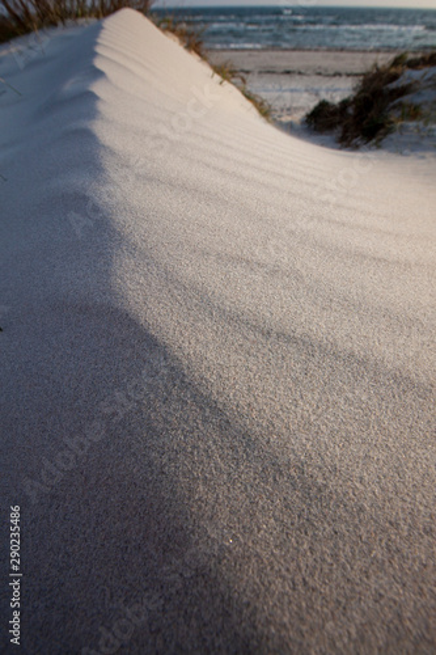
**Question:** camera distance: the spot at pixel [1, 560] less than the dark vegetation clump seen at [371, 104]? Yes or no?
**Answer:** yes

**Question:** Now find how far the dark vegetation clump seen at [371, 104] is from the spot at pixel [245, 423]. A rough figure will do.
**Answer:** around 4.2 metres

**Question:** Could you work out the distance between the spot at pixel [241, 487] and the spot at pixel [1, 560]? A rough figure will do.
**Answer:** around 1.1 metres

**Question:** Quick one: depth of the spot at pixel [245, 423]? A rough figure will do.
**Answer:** around 1.9 metres

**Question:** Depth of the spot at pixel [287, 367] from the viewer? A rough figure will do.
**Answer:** around 2.0 metres

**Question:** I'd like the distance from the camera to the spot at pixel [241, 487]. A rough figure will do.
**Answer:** around 1.9 metres

